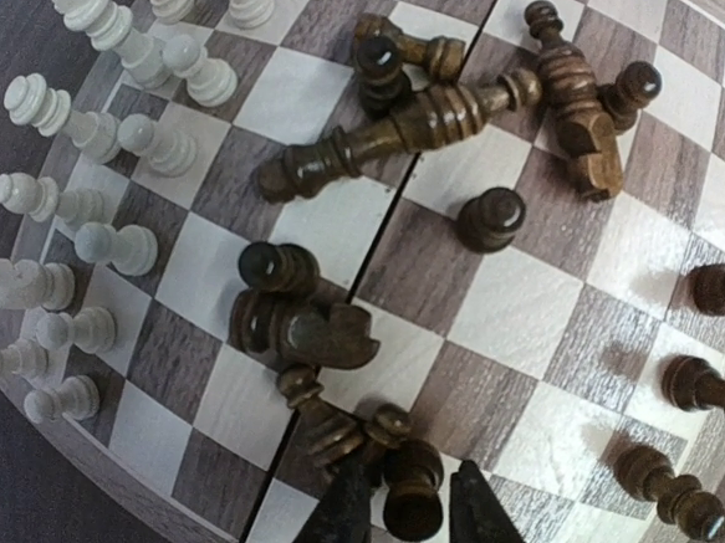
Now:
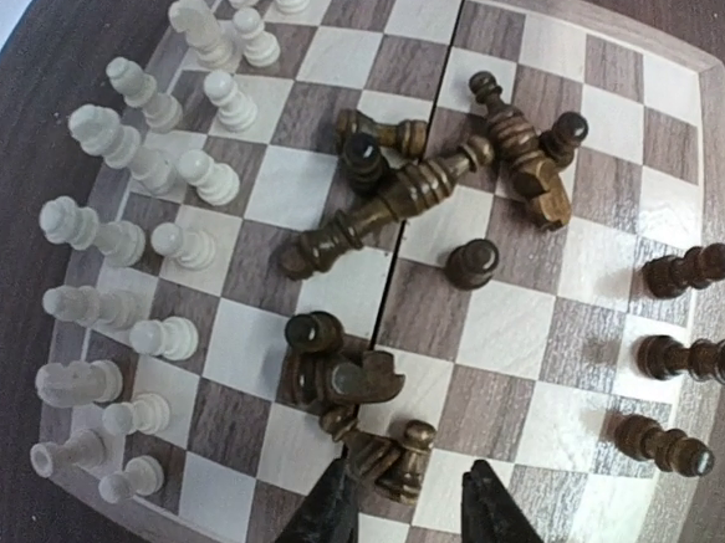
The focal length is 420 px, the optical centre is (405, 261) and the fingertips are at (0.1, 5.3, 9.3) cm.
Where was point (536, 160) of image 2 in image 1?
[591, 112]
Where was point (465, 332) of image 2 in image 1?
[466, 303]
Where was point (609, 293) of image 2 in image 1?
[647, 293]
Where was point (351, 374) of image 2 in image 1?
[313, 328]
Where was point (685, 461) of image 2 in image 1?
[695, 520]
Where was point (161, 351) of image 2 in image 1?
[108, 261]
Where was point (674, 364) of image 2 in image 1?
[707, 397]
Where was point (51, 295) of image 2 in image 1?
[1, 180]
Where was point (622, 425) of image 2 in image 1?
[627, 454]
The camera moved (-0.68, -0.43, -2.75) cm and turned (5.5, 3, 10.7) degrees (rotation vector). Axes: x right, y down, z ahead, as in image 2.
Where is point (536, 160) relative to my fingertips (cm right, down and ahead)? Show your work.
Same point in image 1: (591, 112)
Lens distortion: too large to triangulate
Estimated depth ≈ 13.3 cm
Right of the camera ≈ 4.4 cm
Down from the camera ≈ -3.4 cm
Offset = (right, down, depth) - fingertips = (4.4, -3.4, 13.3) - (0.1, 5.3, 9.3) = (4.3, -8.7, 4.0) cm
Is that point where the fingertips would close? no
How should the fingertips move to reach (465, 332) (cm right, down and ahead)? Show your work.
Same point in image 1: (466, 303)
Lens distortion: small
Corrected for the turn = (466, 303) rotated by (-5.5, -3, -10.7) degrees = (455, 333)
Parallax in x = 455 - 465 = -10 px
Pixels from centre = 455 - 405 = 50 px
Depth = (focal length · move right - pixels from centre · move ahead) / parallax = (420 · (-0.68) - 50 · (-2.75)) / (-10) = (-285.6 - (-137.5)) / (-10) = -148.1 / (-10) = 14.8 cm
Right of the camera = (x - centre x) · depth / focal length = (465 - 405) · 14.8 / 420 = 2.1 cm
Down from the camera = (y - centre y) · depth / focal length = (332 - 261) · 14.8 / 420 = 2.5 cm
Offset = (right, down, depth) - fingertips = (2.1, 2.5, 14.8) - (0.1, 5.3, 9.3) = (2.0, -2.8, 5.5) cm
Is that point where the fingertips would close? no
